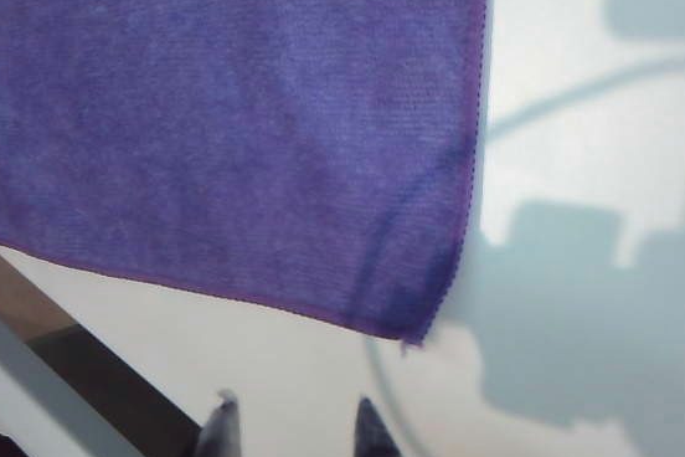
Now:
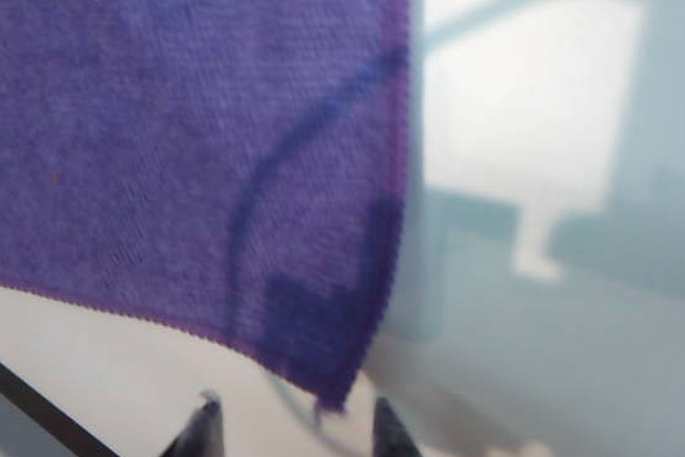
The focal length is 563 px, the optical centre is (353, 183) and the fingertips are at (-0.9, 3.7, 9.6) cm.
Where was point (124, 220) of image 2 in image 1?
[253, 223]
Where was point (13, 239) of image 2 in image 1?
[153, 241]
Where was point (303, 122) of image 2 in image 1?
[400, 151]
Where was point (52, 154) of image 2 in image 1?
[202, 174]
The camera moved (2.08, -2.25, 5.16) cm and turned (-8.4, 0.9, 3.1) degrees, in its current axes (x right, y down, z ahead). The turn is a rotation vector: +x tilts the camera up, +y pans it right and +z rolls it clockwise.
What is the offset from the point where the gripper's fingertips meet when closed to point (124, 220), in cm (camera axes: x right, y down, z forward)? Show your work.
Same point in image 1: (253, 223)
Lens distortion: small
Without the rotation = (253, 223) rotated by (8.4, -0.9, -3.1) degrees = (244, 146)
Parallax in x = 244 − 124 = 120 px
Pixels from centre = 244 − 353 = -109 px
Depth = (focal length × move right − pixels from centre × move ahead) / parallax = (563 × 2.08 − (-109) × 5.16) / 120 = (1171.04 − (-562.44)) / 120 = 1733.48 / 120 = 14.4 cm
Right of the camera = (x − centre x) × depth / focal length = (124 − 353) × 14.4 / 563 = -5.9 cm
Down from the camera = (y − centre y) × depth / focal length = (220 − 183) × 14.4 / 563 = 0.9 cm
From the fingertips = (right, down, depth) − fingertips = (-5.9, 0.9, 14.4) − (-0.9, 3.7, 9.6) = (-5.0, -2.8, 4.8) cm
Between the fingers? no
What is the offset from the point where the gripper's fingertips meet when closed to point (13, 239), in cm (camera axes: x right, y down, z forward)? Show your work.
Same point in image 1: (153, 241)
Lens distortion: small
Without the rotation = (153, 241) rotated by (8.4, -0.9, -3.1) degrees = (145, 169)
Parallax in x = 145 − 13 = 132 px
Pixels from centre = 145 − 353 = -208 px
Depth = (focal length × move right − pixels from centre × move ahead) / parallax = (563 × 2.08 − (-208) × 5.16) / 132 = (1171.04 − (-1073.28)) / 132 = 2244.32 / 132 = 17.0 cm
Right of the camera = (x − centre x) × depth / focal length = (13 − 353) × 17.0 / 563 = -10.3 cm
Down from the camera = (y − centre y) × depth / focal length = (239 − 183) × 17.0 / 563 = 1.7 cm
From the fingertips = (right, down, depth) − fingertips = (-10.3, 1.7, 17.0) − (-0.9, 3.7, 9.6) = (-9.4, -2.0, 7.4) cm
Between the fingers? no
